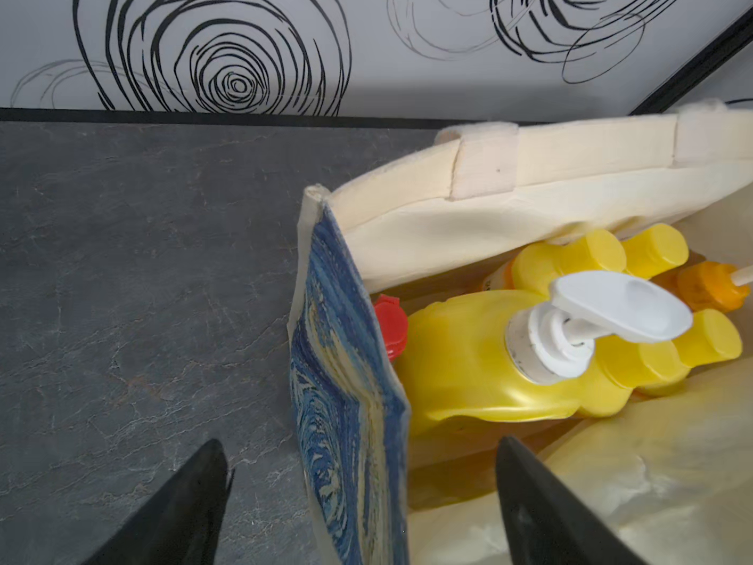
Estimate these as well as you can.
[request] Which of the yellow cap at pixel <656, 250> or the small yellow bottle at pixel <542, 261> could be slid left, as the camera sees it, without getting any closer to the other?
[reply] the small yellow bottle
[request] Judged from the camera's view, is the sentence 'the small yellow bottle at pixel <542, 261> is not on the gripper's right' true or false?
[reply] false
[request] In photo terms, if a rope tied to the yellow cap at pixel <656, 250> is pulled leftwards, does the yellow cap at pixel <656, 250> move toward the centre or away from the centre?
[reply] toward the centre
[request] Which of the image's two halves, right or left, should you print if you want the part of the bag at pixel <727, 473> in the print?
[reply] right
